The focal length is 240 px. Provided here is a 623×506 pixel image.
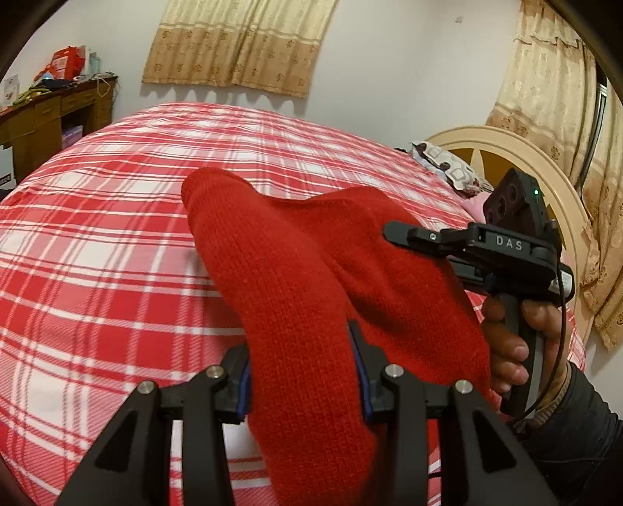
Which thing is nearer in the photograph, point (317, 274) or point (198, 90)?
point (317, 274)

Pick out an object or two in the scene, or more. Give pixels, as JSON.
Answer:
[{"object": "plaid bed", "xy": [96, 232]}]

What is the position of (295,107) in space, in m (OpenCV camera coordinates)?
(-0.083, -1.433, 1.820)

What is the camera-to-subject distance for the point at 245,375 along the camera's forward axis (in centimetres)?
7.9

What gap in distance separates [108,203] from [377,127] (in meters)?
2.449

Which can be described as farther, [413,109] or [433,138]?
[413,109]

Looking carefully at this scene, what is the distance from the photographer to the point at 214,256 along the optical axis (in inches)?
4.69

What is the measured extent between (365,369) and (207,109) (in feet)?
3.744

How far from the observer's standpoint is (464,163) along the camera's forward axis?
1.027 meters

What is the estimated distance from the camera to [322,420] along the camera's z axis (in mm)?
70

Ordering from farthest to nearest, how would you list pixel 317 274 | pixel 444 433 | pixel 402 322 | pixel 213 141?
pixel 213 141
pixel 402 322
pixel 317 274
pixel 444 433

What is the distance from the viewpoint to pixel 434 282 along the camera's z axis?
15.5 cm

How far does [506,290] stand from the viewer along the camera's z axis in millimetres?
148

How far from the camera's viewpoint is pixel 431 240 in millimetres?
156

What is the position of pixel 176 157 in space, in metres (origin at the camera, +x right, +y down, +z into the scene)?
(-0.260, -0.218, 0.397)

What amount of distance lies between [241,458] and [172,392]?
10.1 cm

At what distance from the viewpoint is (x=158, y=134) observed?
18.53 inches

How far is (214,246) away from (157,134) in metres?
0.592
